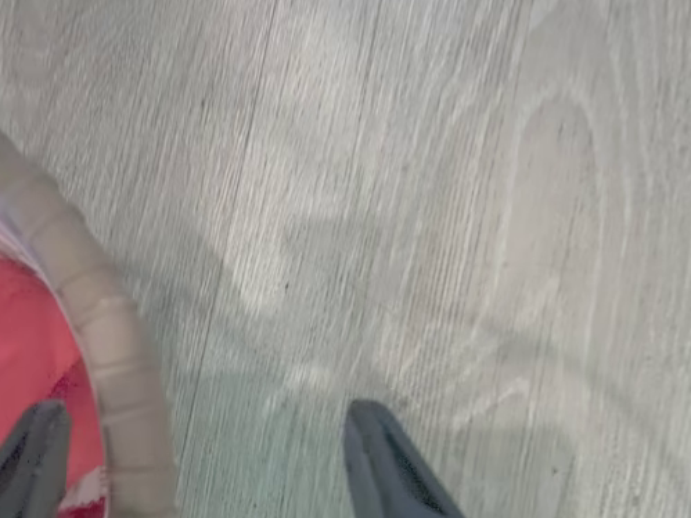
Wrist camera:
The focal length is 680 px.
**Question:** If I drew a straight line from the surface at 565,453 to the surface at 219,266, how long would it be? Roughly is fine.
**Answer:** 140 millimetres

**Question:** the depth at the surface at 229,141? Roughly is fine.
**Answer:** 256 millimetres

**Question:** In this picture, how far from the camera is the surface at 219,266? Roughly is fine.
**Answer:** 250 millimetres

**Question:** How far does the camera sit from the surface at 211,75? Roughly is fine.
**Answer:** 259 millimetres

